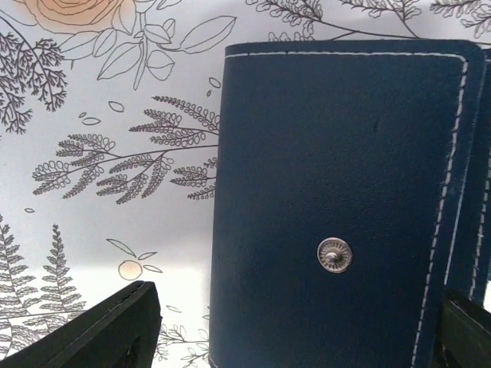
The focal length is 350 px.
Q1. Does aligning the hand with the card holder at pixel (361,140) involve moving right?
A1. Yep

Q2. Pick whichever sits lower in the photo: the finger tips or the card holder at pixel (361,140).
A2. In the photo, the finger tips appear lower than the card holder at pixel (361,140).

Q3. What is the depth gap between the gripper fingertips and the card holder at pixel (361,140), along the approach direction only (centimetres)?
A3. Depth-wise, along the approach, the card holder at pixel (361,140) lies in front of the fingers by 0.8 cm.

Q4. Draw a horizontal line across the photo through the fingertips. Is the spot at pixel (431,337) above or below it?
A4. The spot at pixel (431,337) appears below the fingertips in the photo.

